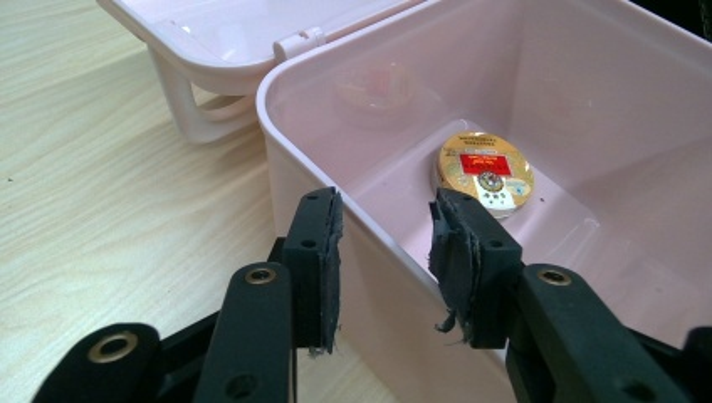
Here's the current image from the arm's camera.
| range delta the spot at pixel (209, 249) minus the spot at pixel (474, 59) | -39 millimetres |
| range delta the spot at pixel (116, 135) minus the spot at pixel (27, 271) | 57 millimetres |
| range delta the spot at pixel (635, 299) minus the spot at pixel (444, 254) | 149 millimetres |
